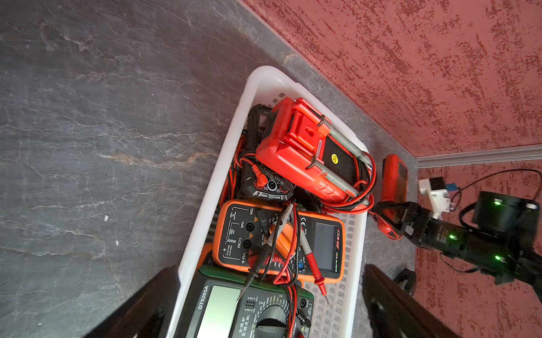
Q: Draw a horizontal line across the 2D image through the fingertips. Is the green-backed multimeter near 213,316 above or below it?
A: Below.
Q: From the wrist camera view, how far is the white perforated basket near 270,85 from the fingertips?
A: About 20.5 cm.
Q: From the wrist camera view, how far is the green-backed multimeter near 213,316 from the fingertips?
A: About 14.7 cm.
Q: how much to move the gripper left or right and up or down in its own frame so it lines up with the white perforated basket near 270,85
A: Right: 0.1 cm, up: 6.7 cm.
